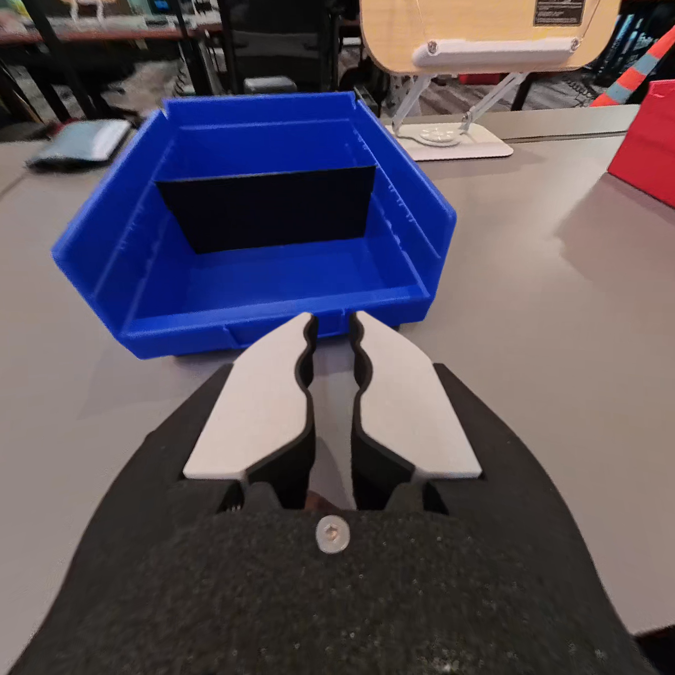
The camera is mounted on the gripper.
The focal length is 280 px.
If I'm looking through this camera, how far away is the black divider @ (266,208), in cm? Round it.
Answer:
27 centimetres
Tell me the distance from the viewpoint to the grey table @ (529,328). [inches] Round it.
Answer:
10 inches
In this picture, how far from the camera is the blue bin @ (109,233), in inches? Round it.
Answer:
7 inches
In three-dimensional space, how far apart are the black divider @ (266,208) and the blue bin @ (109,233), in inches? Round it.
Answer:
5 inches
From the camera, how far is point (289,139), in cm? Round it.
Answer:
35 centimetres
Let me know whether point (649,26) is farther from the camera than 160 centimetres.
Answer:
Yes
